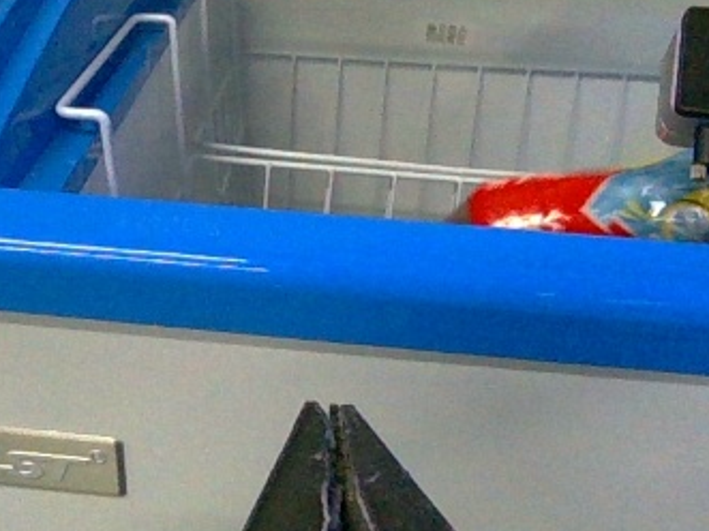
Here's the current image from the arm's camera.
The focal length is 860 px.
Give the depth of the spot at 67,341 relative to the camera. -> Its depth is about 23.3 centimeters.
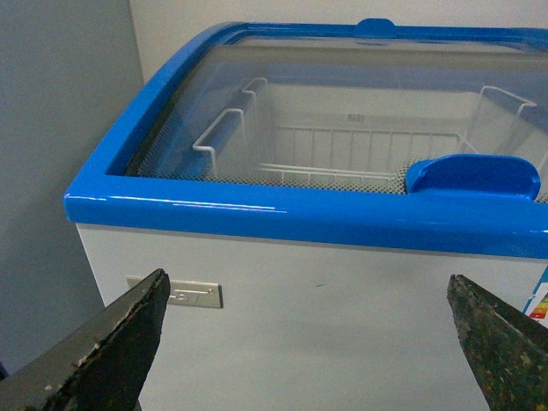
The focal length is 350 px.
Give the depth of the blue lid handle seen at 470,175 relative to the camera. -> Its depth is about 22.4 centimeters.
